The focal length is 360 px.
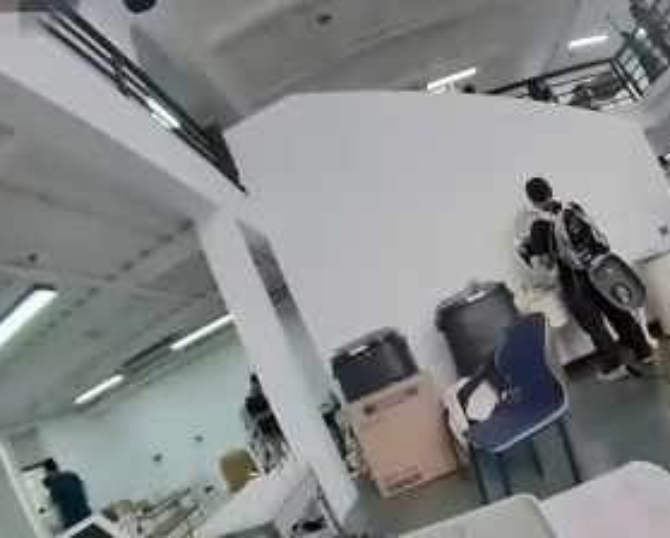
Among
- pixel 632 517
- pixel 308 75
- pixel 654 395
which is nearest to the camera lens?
pixel 632 517

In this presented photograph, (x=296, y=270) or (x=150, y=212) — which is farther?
(x=296, y=270)

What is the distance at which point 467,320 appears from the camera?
2.201 m

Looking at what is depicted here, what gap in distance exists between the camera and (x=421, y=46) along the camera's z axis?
6573 millimetres

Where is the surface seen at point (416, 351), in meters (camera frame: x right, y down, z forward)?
(0.667, 0.659, 2.857)

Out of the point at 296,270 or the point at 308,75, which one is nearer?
the point at 296,270

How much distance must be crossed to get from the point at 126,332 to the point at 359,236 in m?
3.152

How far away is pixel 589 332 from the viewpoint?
218.2 centimetres

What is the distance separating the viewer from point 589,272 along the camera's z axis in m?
2.107

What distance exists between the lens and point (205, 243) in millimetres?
2442

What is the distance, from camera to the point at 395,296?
298.5 centimetres

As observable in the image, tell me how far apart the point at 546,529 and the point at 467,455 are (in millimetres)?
1787

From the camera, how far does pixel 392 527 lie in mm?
1526

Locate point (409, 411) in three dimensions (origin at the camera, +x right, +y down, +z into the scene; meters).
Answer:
(0.440, 0.827, 1.986)

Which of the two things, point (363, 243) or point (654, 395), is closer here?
point (654, 395)

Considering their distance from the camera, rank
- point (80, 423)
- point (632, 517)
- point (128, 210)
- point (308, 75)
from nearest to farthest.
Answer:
point (632, 517)
point (128, 210)
point (80, 423)
point (308, 75)

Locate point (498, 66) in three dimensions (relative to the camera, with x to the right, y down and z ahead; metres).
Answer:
(3.453, -4.618, 7.500)

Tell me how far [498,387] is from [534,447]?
38.0 centimetres

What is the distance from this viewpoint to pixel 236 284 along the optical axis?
93.16 inches

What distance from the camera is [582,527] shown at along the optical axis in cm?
29.4

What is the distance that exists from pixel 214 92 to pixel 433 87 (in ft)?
15.431

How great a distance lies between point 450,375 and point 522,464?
1.224 meters

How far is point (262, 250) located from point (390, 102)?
1785mm
